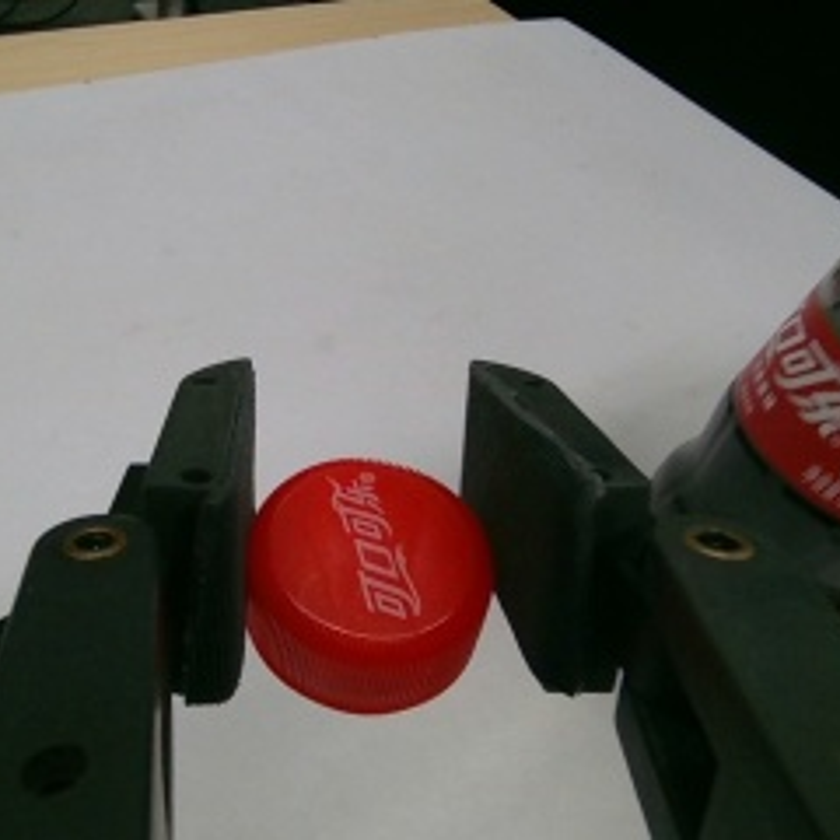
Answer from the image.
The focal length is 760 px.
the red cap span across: 3 cm
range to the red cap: 8 cm
